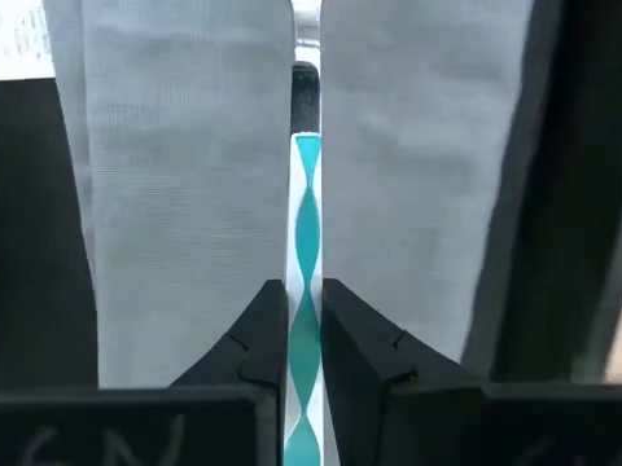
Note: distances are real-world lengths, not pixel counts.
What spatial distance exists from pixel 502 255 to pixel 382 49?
72 mm

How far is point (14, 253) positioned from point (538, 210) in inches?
6.55

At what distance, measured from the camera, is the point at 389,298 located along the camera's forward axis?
137 mm

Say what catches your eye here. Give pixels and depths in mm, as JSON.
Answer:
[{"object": "teal twisted handle", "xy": [303, 246], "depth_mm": 104}]

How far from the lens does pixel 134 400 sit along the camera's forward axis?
0.03 meters

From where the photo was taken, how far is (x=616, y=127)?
0.386 ft

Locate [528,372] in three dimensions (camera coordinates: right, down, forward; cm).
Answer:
(6.9, 4.5, 14.1)

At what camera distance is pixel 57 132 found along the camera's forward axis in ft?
0.40

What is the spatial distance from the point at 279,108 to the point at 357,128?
0.074 feet

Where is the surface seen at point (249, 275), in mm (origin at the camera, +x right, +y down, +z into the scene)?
(-20, 13, 133)

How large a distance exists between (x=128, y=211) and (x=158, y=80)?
0.132ft

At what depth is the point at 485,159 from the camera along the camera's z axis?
0.13m

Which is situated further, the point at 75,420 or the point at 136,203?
the point at 136,203

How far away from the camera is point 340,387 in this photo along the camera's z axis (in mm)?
89

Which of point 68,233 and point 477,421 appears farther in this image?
point 68,233

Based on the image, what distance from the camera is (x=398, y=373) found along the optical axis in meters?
0.06

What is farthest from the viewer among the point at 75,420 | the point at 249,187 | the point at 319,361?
the point at 249,187

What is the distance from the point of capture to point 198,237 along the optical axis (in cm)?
12.9
